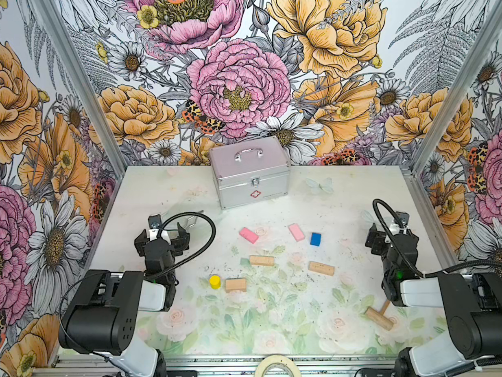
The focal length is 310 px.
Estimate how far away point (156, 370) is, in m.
0.653
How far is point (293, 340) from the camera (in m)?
0.828
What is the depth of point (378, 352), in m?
0.814
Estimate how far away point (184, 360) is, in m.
0.810
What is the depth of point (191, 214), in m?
0.803
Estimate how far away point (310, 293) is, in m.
0.912
